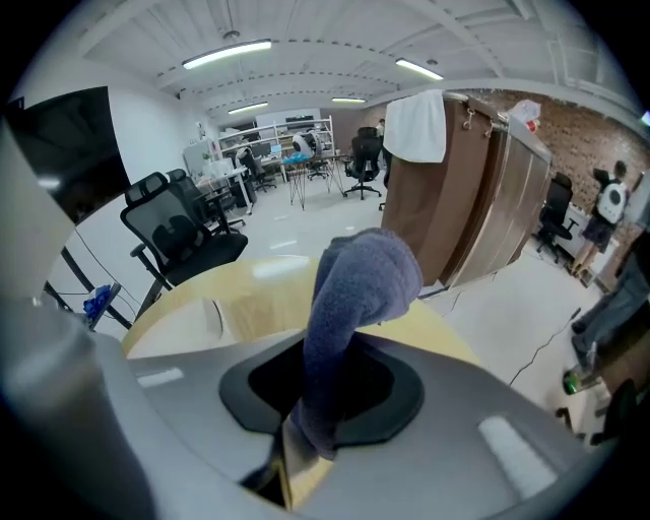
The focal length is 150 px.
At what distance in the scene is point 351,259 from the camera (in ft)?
0.28

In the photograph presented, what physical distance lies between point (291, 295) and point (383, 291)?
169 millimetres

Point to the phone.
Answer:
(188, 325)

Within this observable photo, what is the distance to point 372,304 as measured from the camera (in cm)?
7.8

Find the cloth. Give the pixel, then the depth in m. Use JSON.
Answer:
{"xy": [361, 284], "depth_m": 0.076}

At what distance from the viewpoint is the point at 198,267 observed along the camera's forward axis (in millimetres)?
731

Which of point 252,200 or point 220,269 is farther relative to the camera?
point 252,200

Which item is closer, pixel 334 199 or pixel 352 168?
pixel 352 168

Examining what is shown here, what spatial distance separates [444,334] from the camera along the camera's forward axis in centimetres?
14.8

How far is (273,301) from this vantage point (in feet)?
0.70

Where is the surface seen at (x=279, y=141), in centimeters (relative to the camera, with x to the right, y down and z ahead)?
(-150.8, -366.4, 416.7)

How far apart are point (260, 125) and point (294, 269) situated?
5.96 meters

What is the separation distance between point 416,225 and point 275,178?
16.542 ft

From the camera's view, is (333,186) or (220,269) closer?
(220,269)

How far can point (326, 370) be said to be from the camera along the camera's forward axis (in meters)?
0.07

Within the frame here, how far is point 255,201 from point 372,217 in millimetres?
2476

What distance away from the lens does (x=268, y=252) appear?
1.57m

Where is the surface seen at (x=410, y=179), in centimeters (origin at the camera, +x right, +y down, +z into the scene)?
(33.4, -30.2, 52.8)

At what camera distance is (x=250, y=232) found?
197.9cm
